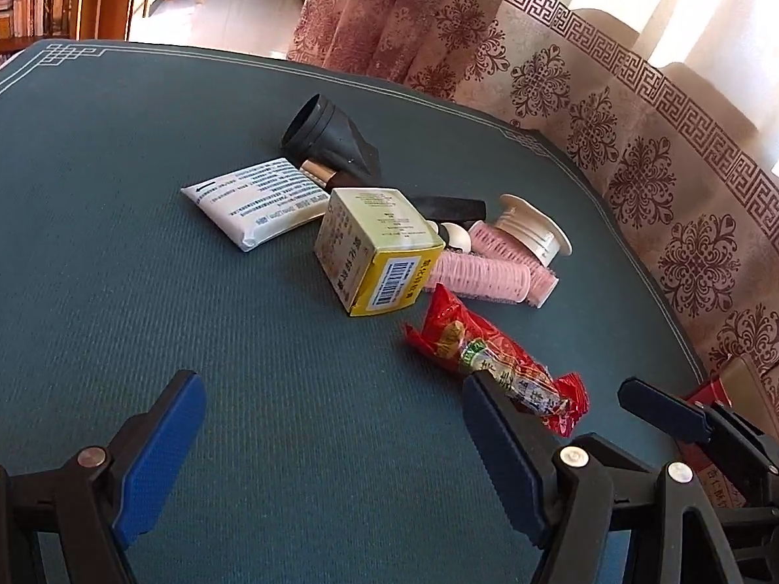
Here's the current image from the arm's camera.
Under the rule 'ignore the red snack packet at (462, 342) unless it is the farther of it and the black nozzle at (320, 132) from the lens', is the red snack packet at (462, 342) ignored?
yes
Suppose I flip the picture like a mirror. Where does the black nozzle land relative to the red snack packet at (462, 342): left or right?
right
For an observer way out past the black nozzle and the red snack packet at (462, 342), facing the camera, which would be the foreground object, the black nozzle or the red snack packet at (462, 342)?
the black nozzle
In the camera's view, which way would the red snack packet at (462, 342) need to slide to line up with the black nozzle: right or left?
left
